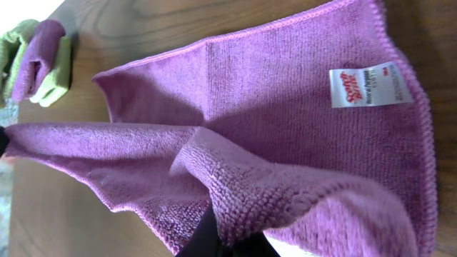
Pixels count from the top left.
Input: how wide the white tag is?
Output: 20 mm
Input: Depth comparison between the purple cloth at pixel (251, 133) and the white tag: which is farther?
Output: the purple cloth
